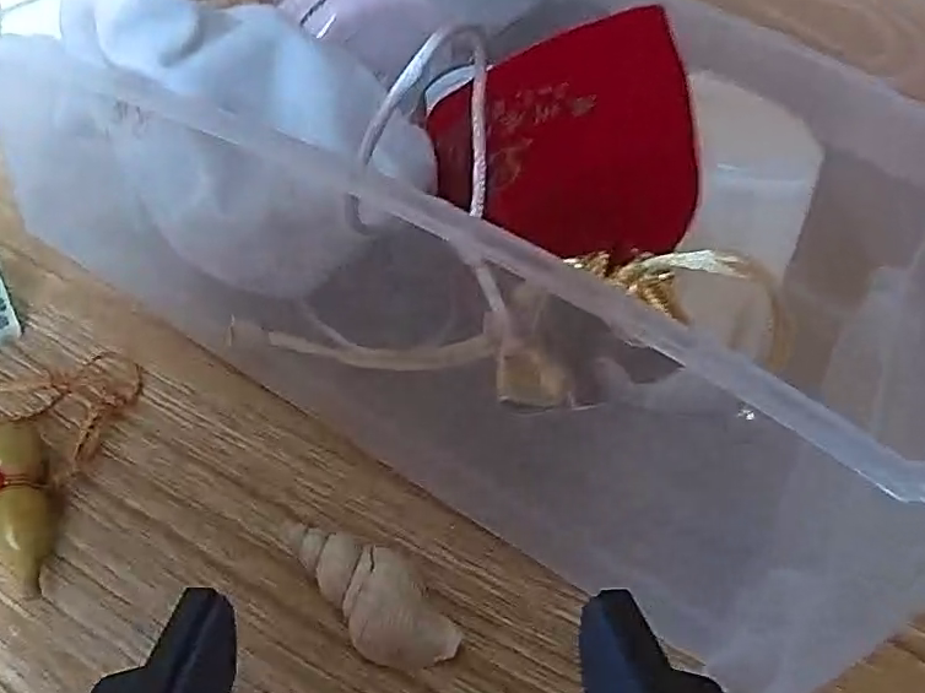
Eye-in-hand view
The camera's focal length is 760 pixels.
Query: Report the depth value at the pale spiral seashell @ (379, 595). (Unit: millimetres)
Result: 133 mm.
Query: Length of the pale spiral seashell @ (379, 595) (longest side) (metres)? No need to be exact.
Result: close to 0.03 m
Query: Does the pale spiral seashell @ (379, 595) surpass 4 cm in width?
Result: nope
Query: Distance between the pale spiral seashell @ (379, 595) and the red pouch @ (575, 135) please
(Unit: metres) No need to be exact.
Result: I'd say 0.09 m.
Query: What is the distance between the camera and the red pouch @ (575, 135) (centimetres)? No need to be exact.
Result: Somewhere near 13 cm.
